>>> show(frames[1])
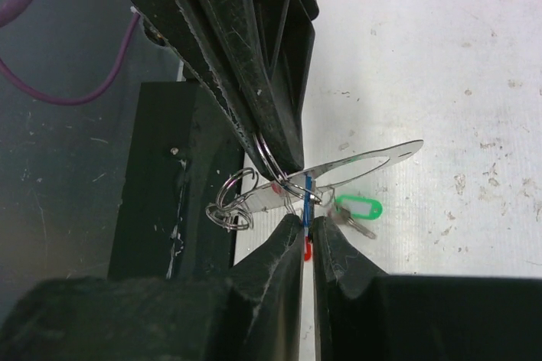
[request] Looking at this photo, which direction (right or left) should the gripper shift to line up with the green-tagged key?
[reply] right
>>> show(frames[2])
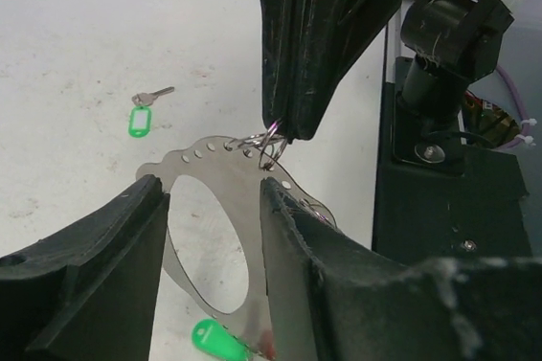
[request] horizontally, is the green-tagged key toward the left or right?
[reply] left
